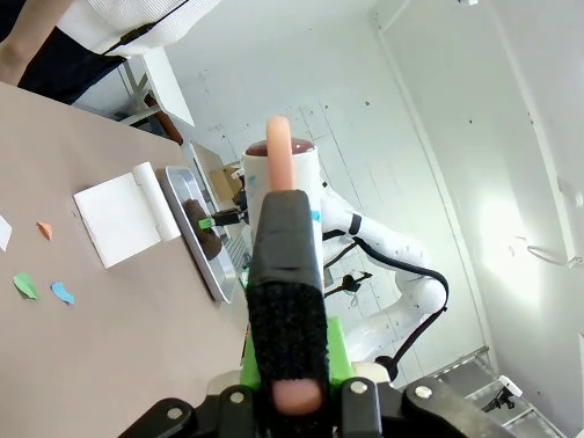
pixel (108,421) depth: 13.5 in
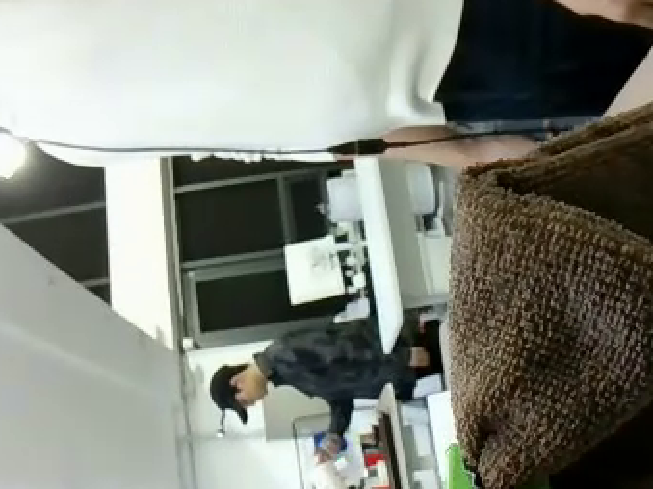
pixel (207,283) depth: 232.0 in
